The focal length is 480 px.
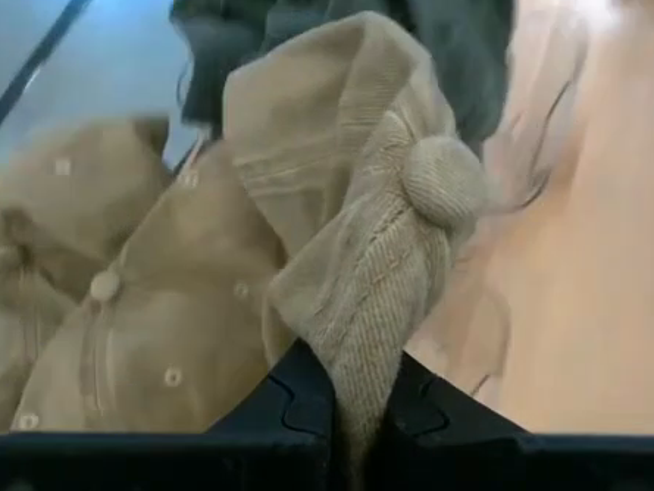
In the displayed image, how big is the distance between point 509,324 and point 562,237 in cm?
8.9

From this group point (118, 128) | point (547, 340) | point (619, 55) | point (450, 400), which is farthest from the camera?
point (619, 55)

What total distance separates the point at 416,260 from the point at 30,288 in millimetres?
263

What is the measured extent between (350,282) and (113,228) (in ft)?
0.72

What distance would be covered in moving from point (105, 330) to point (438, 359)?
239mm

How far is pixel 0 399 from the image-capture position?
8.64 inches

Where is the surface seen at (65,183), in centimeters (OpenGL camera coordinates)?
(-14.8, 3.5, -25.8)

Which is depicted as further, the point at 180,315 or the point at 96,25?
the point at 96,25

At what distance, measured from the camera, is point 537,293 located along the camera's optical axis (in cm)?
38.0

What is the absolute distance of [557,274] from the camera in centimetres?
38.6

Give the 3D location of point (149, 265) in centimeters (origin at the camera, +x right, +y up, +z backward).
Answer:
(-10.0, -1.1, -26.0)

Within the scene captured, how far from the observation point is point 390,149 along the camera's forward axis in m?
0.10

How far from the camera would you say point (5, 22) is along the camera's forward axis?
5.814 ft

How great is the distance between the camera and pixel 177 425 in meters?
0.22

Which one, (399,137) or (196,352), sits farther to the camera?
(196,352)

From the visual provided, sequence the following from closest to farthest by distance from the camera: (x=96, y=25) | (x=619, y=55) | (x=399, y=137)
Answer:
1. (x=399, y=137)
2. (x=619, y=55)
3. (x=96, y=25)

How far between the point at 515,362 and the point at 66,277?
313 millimetres

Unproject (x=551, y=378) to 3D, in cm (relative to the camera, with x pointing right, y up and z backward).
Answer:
(16.3, -9.7, -35.3)

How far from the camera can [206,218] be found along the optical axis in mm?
265

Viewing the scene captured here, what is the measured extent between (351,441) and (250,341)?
17.6cm

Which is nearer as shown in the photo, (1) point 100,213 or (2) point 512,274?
(1) point 100,213

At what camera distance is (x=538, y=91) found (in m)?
0.46

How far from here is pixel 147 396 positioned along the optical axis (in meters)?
0.22
